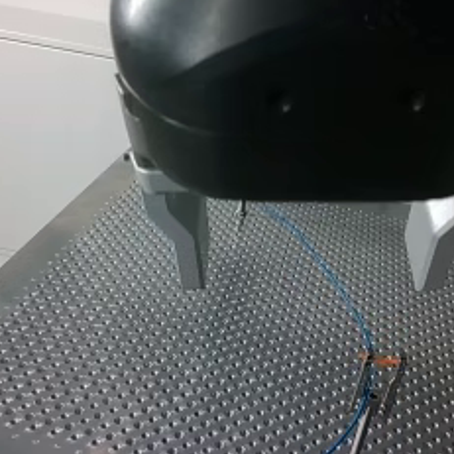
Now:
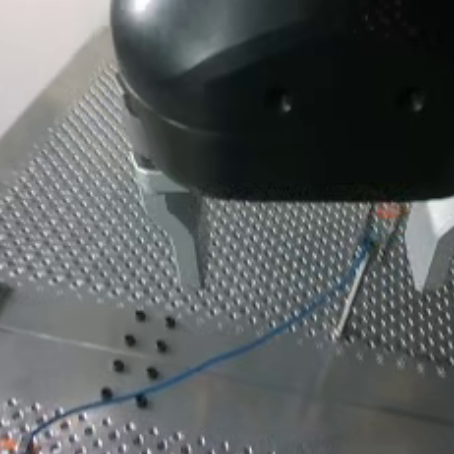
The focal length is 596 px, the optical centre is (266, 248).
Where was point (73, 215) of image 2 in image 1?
[61, 352]
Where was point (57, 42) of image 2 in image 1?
[75, 176]
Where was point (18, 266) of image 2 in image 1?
out of view
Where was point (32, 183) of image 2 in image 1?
[23, 319]
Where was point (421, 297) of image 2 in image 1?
[430, 452]
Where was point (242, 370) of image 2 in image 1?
out of view
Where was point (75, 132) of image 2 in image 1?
[74, 266]
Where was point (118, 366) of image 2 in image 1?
out of view
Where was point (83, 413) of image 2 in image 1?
out of view
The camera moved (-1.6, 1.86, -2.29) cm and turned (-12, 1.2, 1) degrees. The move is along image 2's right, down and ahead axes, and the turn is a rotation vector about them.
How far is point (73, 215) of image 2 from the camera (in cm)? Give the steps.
Same point in image 1: (61, 352)
Lens distortion: small
Without the rotation = (61, 352) rotated by (12, -1.2, -1) degrees = (51, 230)
Parallax in x = 51 − 73 = -22 px
Pixels from centre = 51 − 266 = -215 px
Depth = (focal length × move right − pixels from centre × move ahead) ÷ parallax = (596 × (-1.6) − (-215) × (-2.29)) ÷ (-22) = (-953.6 − 492.35) ÷ (-22) = -1445.95 ÷ (-22) = 65.7 cm
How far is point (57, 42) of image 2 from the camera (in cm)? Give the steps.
Same point in image 1: (75, 176)
Lens distortion: small
Without the rotation = (75, 176) rotated by (12, -1.2, -1) degrees = (49, 47)
Parallax in x = 49 − 57 = -8 px, too small to triangulate
Depth by eye ≈ 165.1 cm
